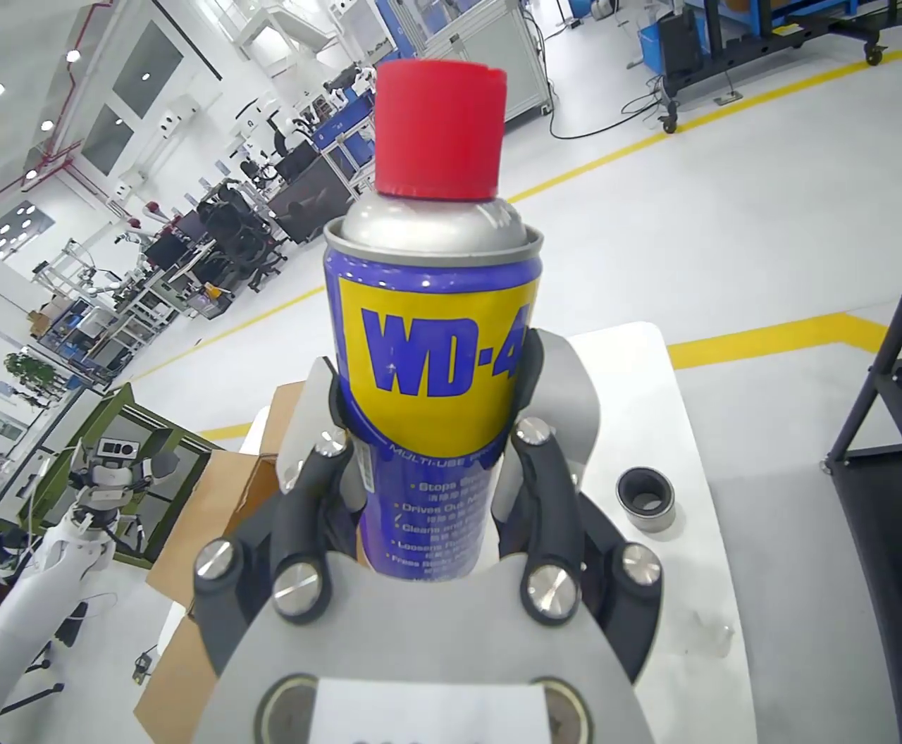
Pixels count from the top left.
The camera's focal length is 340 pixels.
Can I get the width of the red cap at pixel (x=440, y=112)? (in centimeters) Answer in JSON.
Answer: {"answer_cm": 3.0}
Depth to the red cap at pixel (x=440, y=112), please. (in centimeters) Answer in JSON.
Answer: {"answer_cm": 7.1}
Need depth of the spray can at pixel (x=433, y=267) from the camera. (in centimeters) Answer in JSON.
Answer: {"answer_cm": 7.6}
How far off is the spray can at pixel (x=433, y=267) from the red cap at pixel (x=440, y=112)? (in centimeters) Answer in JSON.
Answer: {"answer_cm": 3.3}
